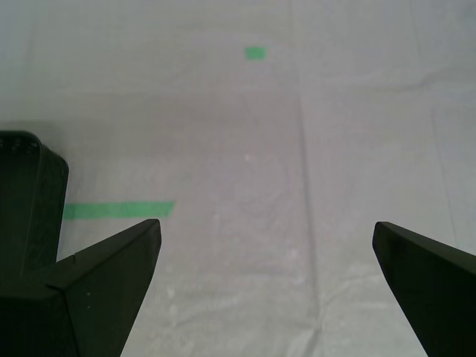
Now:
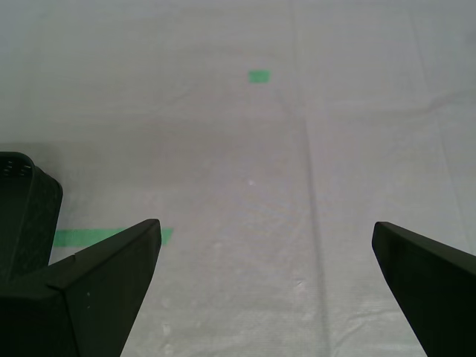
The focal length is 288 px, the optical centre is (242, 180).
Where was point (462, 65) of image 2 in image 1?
[457, 39]
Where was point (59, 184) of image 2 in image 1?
[65, 160]
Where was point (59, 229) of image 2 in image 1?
[67, 203]
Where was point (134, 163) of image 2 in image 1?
[136, 140]
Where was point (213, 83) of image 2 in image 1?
[209, 60]
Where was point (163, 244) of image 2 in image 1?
[165, 216]
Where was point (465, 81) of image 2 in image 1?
[458, 56]
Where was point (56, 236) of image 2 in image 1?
[65, 209]
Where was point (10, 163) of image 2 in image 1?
[17, 142]
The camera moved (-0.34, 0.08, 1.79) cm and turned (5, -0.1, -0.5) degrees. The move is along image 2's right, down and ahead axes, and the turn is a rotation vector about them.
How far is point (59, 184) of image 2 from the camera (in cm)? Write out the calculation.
Same point in image 1: (65, 160)
Lens distortion: small
Corrected for the turn = (65, 160) rotated by (-5, 0.1, 0.5) degrees = (66, 184)
Disparity in x = 66 - 59 = 7 px, too small to triangulate
Depth by eye ≈ 32.9 cm
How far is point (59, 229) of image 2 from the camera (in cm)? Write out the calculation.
Same point in image 1: (67, 203)
Lens distortion: small
Corrected for the turn = (67, 203) rotated by (-5, 0.1, 0.5) degrees = (66, 227)
Disparity in x = 66 - 59 = 7 px, too small to triangulate
Depth by eye ≈ 31.8 cm
